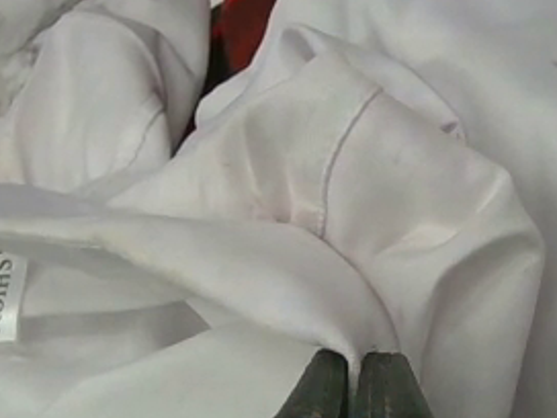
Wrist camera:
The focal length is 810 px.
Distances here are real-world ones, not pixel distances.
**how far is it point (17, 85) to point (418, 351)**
553 mm

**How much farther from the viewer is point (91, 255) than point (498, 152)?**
28 mm

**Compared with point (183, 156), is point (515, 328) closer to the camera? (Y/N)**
Y

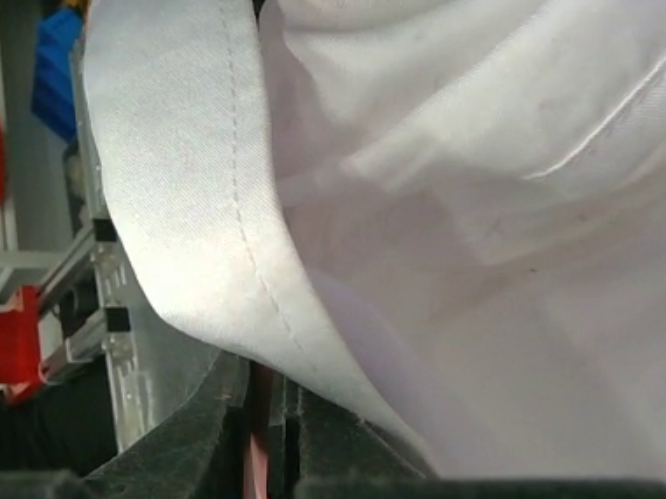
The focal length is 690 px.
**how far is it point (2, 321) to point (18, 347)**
45 mm

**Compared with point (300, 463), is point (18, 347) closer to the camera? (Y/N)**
N

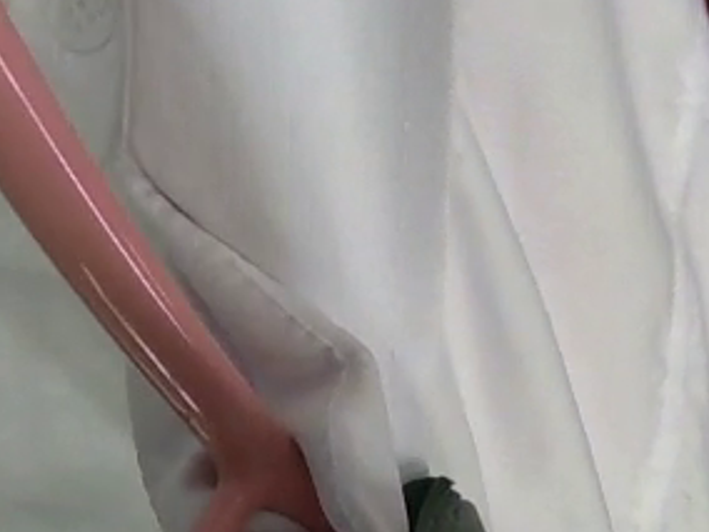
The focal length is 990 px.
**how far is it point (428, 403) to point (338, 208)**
30 mm

